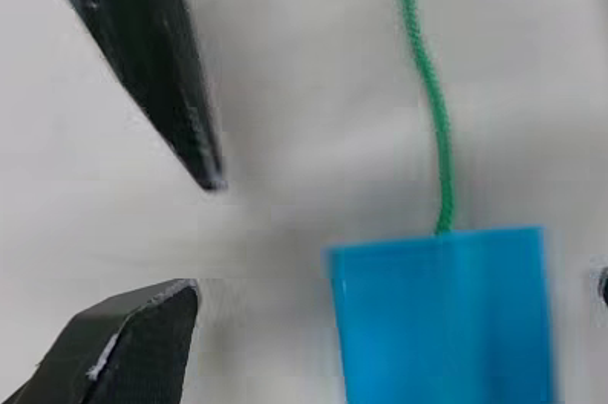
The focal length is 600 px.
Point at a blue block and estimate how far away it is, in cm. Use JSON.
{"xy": [444, 329], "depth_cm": 9.1}
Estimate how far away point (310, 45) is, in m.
0.11
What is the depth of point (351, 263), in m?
0.09
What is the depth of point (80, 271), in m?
0.11
